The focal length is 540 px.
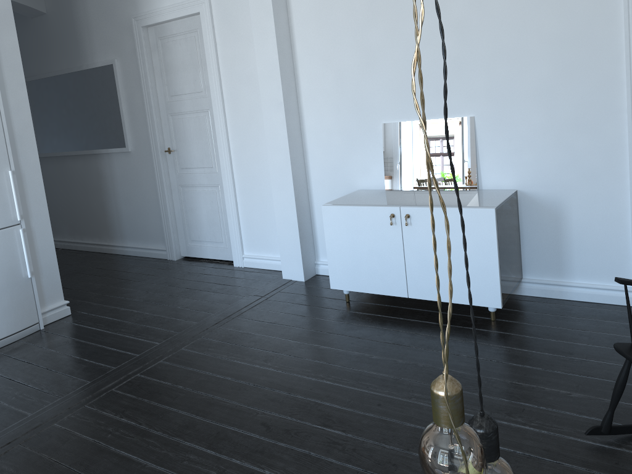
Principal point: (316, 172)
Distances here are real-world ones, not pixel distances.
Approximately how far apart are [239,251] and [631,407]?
3.43 meters

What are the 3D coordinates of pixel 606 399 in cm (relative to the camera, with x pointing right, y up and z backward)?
(130, -102, -244)

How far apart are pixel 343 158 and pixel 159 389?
2146 mm

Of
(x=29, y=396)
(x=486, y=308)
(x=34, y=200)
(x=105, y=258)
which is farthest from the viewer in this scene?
(x=105, y=258)

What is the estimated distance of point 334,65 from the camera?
4215 mm

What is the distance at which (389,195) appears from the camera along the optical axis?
7112 mm

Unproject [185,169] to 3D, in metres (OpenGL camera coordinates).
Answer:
(-1.30, 0.03, -5.39)

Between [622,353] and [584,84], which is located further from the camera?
[584,84]

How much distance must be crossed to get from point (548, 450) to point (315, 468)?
3.05 ft

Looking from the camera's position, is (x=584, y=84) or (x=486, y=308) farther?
(x=486, y=308)

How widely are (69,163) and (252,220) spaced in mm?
2744

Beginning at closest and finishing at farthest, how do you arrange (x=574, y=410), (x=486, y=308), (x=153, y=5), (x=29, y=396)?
(x=574, y=410), (x=29, y=396), (x=486, y=308), (x=153, y=5)

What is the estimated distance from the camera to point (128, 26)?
5406 mm

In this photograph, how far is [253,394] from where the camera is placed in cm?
282

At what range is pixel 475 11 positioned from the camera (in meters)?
3.57

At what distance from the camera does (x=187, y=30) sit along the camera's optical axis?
5052 mm

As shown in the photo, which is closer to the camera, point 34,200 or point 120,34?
point 34,200

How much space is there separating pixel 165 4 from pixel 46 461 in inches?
153

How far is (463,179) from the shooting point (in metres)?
3.76

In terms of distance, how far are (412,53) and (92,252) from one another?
4.48 metres

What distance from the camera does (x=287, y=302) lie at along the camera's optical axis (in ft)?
13.3

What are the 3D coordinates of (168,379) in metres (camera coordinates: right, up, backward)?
(-0.83, -1.17, -3.08)

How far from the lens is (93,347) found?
11.9 ft
